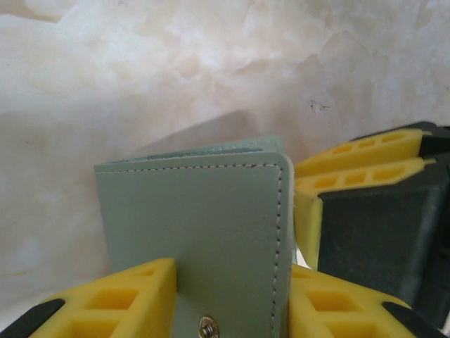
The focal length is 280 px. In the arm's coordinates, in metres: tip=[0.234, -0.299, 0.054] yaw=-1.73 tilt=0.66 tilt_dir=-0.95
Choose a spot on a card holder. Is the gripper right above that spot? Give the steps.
Card holder: at (197, 211)
Where the gripper would land: (222, 272)
Gap right in the picture ≈ -0.012 m
Gap up in the picture ≈ 0.022 m
Picture right, in the arm's axes = (cos(yaw), sin(yaw)) = (cos(-1.73), sin(-1.73)) = (-0.159, -0.987)
Picture up, in the arm's axes = (-sin(yaw), cos(yaw)) = (0.987, -0.159)
Move = gap right * picture right + gap up * picture up = -0.012 * (-0.159, -0.987) + 0.022 * (0.987, -0.159) = (0.024, 0.008) m
Goal = tip + move = (0.234, -0.299) + (0.024, 0.008) = (0.258, -0.291) m
Length of the move = sqrt(0.024^2 + 0.008^2) = 0.025 m
Lined up (within 0.02 m)? 0.025 >= 0.02, so no
